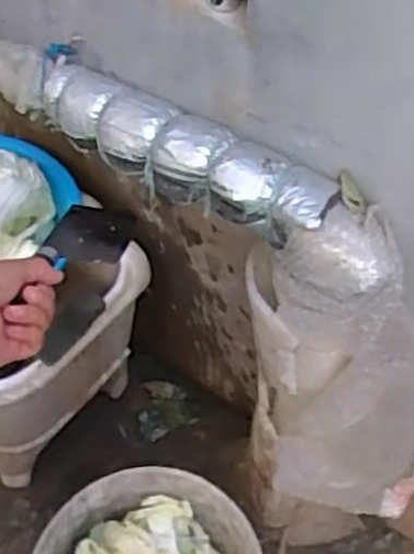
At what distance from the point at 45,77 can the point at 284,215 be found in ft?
1.19

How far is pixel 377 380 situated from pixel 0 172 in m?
0.60

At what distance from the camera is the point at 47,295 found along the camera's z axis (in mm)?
672

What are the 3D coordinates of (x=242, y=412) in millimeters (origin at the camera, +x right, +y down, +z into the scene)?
(69, 259, 1498)

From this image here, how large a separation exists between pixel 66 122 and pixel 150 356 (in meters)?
0.64

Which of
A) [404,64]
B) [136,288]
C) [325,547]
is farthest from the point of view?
[325,547]

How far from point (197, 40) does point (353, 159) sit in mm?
229

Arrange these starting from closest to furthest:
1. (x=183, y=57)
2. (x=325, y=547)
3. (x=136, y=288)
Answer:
(x=183, y=57), (x=136, y=288), (x=325, y=547)

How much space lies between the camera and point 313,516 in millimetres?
1335

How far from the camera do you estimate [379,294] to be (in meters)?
0.83

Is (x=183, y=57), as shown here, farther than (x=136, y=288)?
No

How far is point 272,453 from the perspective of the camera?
110.6 centimetres

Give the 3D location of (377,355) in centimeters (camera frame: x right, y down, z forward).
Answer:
(20.1, 9.2, 90.8)

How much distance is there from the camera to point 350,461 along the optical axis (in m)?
1.11

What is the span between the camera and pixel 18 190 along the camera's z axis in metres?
1.11

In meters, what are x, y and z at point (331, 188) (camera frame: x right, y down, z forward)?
(0.135, -0.096, 0.834)

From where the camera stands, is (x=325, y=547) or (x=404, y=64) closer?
(x=404, y=64)

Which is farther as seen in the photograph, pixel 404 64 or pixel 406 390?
pixel 406 390

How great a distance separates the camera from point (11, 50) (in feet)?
3.37

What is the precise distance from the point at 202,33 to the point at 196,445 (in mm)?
857

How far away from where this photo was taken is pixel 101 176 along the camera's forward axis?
1.25 meters

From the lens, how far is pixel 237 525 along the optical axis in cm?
110.8

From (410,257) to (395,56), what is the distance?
0.772 ft
